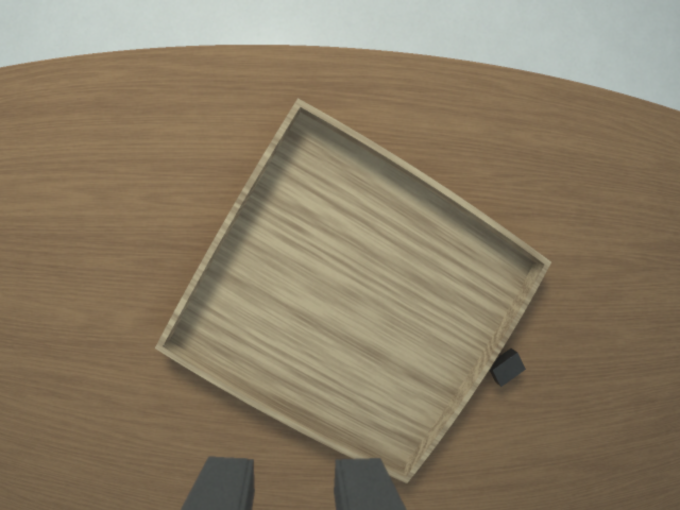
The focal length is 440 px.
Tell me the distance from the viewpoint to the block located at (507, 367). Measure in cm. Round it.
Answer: 30 cm
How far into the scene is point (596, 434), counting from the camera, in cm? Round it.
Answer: 32 cm
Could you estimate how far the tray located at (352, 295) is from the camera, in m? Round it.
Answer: 0.29 m
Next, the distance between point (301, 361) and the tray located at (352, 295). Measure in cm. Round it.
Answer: 6 cm
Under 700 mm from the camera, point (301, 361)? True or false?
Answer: true
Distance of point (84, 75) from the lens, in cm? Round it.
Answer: 27 cm
